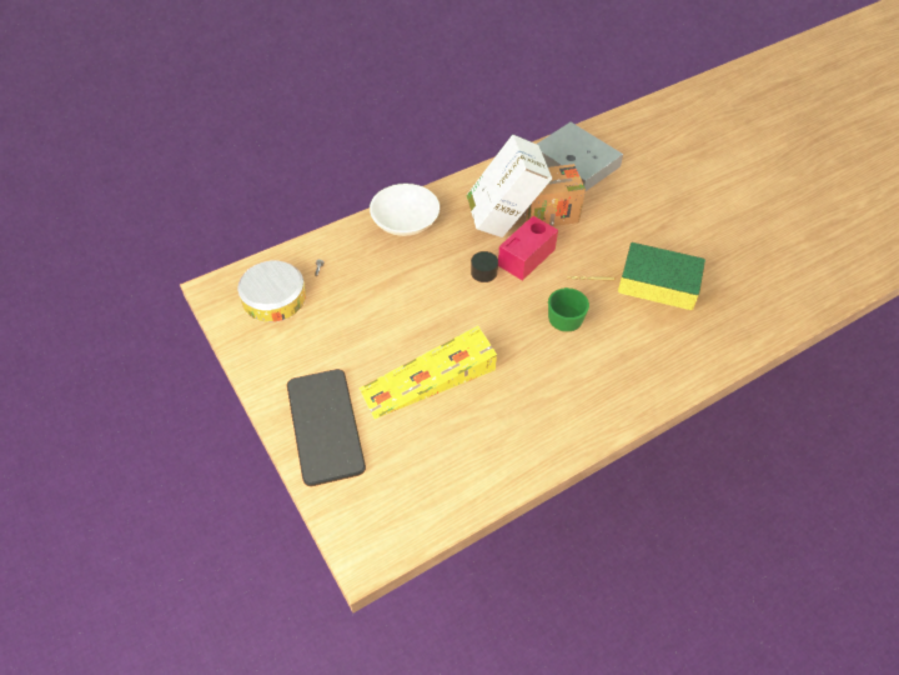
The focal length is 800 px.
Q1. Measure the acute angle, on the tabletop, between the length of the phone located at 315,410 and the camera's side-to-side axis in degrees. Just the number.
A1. 75

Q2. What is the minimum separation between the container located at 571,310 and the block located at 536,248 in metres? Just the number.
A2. 0.06

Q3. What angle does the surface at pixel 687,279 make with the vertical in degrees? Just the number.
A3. 90

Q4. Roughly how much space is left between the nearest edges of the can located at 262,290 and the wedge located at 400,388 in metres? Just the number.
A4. 0.15

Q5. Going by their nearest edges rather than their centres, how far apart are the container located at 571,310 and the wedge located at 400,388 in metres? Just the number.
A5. 0.10

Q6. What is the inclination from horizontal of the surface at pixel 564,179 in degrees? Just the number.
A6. 0

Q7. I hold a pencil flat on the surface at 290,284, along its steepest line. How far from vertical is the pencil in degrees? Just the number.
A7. 90

